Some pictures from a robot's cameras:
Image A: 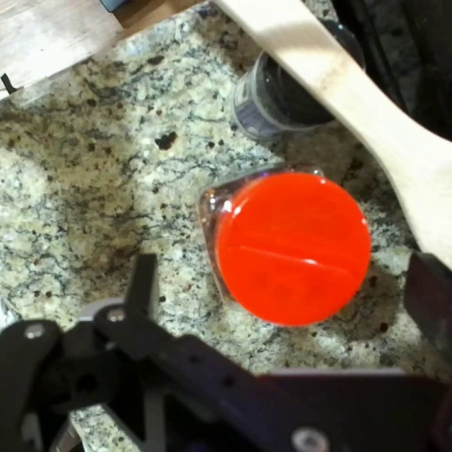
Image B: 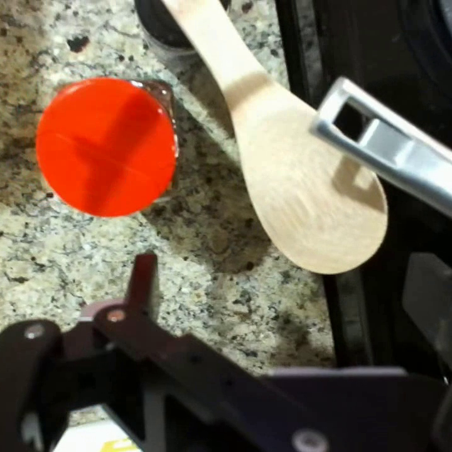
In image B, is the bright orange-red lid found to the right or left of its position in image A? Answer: Left
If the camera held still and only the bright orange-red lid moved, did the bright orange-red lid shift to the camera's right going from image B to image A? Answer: Yes
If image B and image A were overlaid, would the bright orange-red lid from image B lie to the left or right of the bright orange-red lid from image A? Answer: Left
